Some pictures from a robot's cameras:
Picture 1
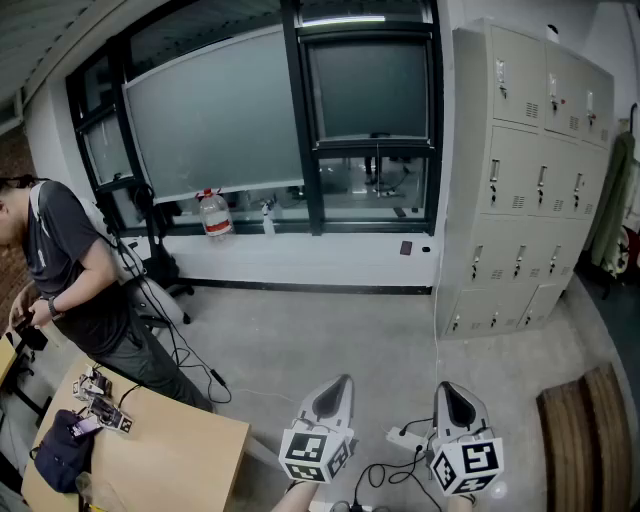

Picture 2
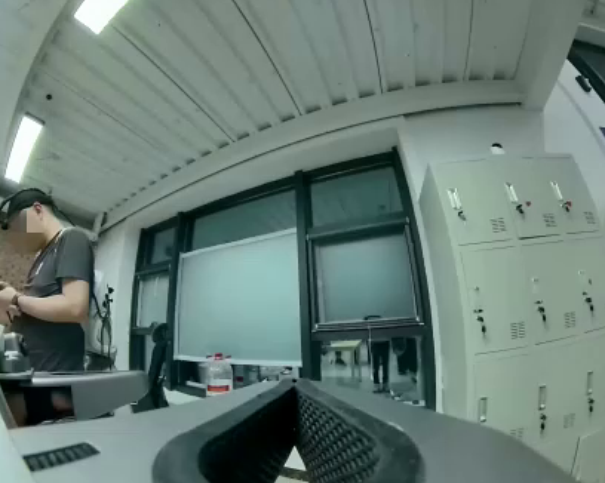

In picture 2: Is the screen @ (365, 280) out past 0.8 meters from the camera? yes
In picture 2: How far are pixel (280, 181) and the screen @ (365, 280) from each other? 1.32 meters
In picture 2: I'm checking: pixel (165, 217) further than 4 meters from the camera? no
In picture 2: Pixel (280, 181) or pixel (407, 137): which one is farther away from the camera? pixel (280, 181)
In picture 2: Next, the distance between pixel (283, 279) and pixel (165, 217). 1.99 meters
